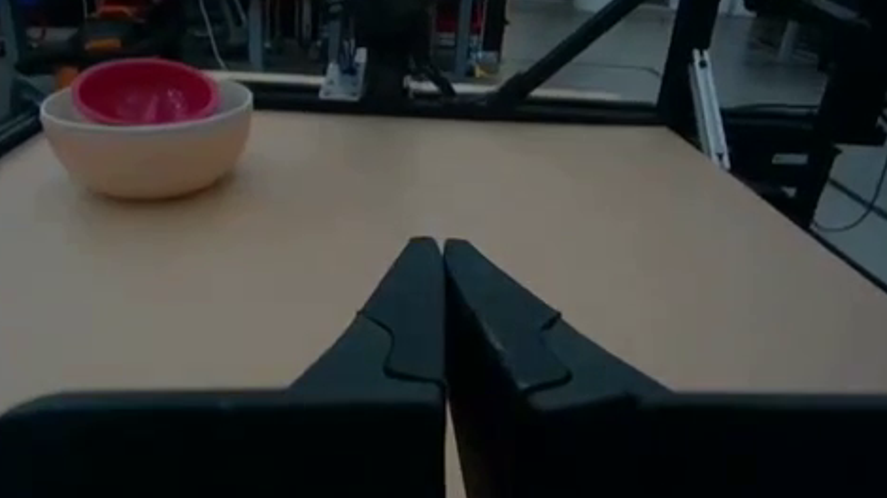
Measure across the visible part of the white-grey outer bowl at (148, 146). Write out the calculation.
Physical size ≈ 15.2 cm
Edges: (51, 148), (247, 136)
Size in pixels = √((247 - 51)² + (148 - 136)²) = 196 px
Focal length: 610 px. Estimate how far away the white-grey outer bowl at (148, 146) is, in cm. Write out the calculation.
Distance from the camera = focal length · physical size / size in pixels = 610 · 15.2 / 196 = 47.3 cm
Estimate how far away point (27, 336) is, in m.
0.35
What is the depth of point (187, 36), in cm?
328.6
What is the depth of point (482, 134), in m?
0.74
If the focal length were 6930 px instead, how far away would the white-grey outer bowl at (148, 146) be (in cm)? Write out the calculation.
Distance from the camera = focal length · physical size / size in pixels = 6930 · 15.2 / 196 = 537.4 cm
